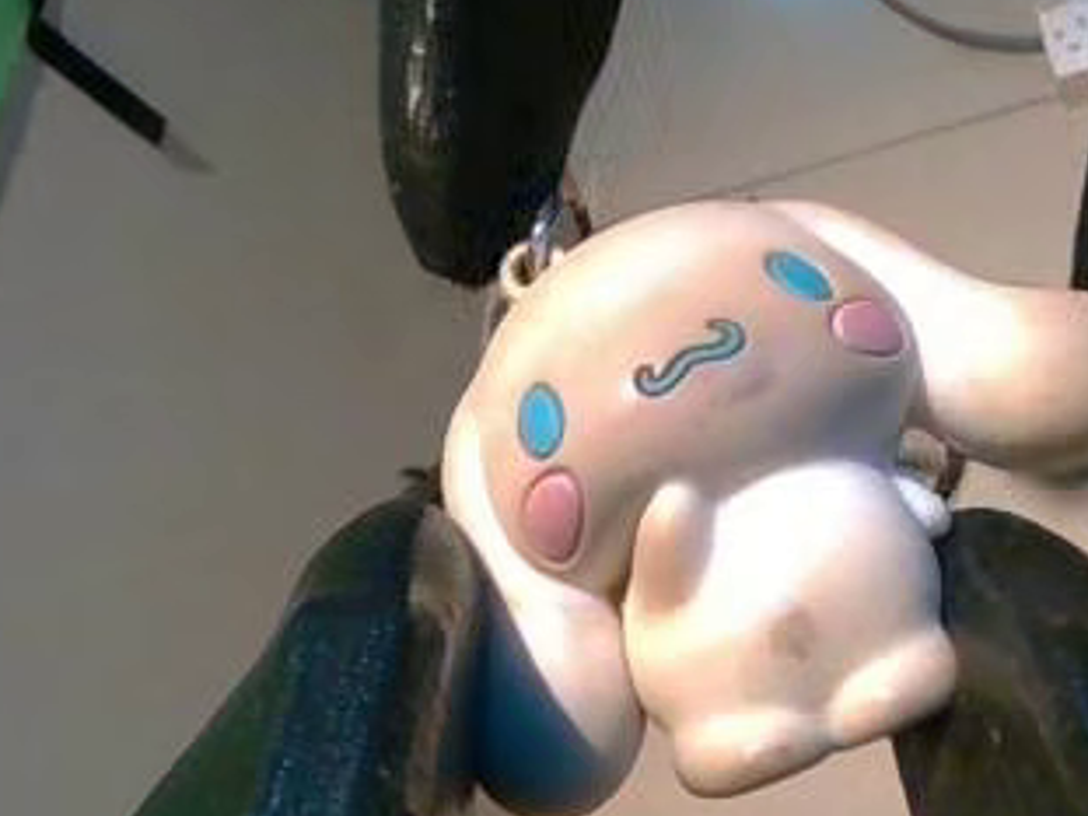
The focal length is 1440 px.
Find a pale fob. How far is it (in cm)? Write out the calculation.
Pixel: (690, 513)
Edge pixels: (770, 204), (841, 746)
Apparent size = sqrt((841 - 770)^2 + (746 - 204)^2) = 547 px
True size ≈ 3.7 cm
Distance = focal length * true size / apparent size = 1440 * 3.7 / 547 = 9.7 cm
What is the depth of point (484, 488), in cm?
9.8
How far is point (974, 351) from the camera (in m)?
0.097
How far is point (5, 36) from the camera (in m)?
0.762
